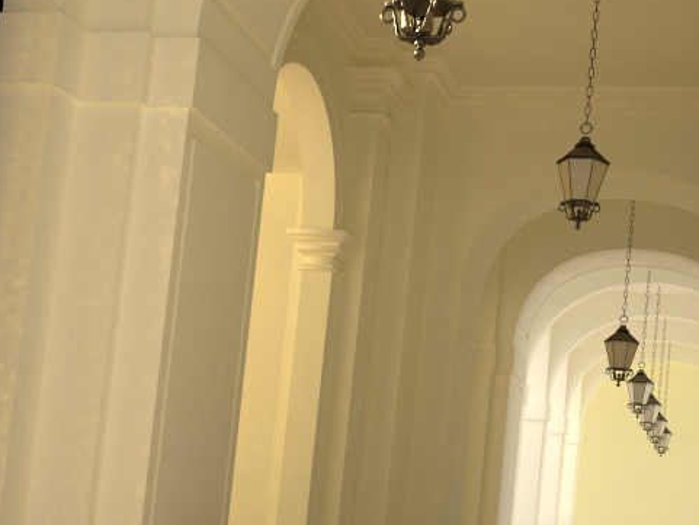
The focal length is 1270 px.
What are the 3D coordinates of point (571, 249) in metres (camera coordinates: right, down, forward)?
(3.50, -0.19, 20.18)

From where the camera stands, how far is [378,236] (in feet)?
49.1

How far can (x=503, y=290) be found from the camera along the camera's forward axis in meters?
20.3

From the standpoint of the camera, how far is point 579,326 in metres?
29.0

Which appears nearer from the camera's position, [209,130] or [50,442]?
[50,442]

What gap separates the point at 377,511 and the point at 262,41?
7211 millimetres

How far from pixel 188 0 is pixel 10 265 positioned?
1947mm

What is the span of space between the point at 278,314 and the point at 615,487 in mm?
22620

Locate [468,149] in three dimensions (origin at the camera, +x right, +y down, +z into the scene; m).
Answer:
(1.50, -1.40, 16.23)

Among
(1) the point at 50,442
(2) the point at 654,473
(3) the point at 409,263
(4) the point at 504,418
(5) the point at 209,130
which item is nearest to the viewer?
(1) the point at 50,442

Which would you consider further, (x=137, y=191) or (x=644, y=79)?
(x=644, y=79)

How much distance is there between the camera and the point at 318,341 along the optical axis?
1402 cm

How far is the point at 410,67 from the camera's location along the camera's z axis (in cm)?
1540

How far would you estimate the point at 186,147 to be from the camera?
779 cm

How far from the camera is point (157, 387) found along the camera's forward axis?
7495 millimetres

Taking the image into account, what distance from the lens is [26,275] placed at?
7.42m

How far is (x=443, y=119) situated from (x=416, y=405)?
3640mm

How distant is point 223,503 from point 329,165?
616 cm

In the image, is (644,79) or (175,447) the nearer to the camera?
(175,447)

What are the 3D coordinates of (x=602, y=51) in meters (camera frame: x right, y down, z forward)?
(2.84, -2.34, 14.60)

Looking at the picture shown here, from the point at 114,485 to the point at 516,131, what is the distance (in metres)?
9.79

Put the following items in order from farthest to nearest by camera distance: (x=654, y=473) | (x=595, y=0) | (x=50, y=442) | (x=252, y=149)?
1. (x=654, y=473)
2. (x=595, y=0)
3. (x=252, y=149)
4. (x=50, y=442)

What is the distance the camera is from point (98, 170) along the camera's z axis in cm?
777
